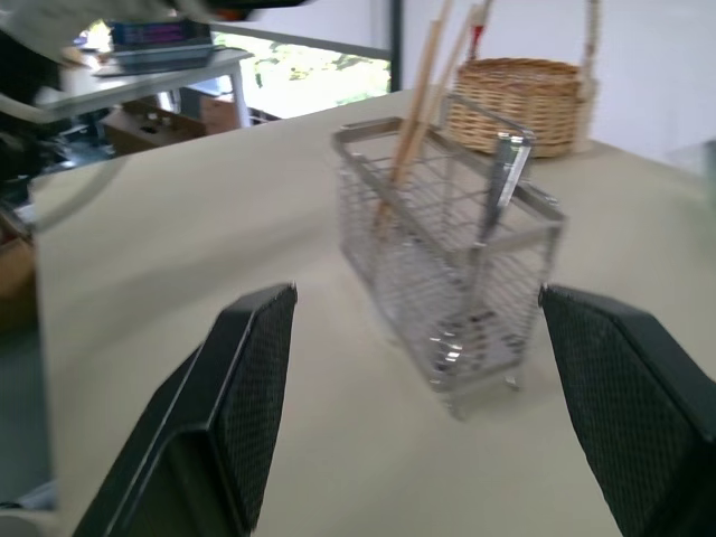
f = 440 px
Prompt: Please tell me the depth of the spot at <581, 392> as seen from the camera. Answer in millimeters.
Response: Approximately 83mm

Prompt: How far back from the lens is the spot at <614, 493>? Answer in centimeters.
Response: Approximately 7.2cm

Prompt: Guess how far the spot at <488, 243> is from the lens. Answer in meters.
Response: Approximately 0.241m

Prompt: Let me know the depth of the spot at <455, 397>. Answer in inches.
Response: Approximately 12.4in

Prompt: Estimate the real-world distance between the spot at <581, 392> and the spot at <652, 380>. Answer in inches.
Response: Approximately 0.9in

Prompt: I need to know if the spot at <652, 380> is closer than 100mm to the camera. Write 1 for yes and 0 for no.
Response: 1

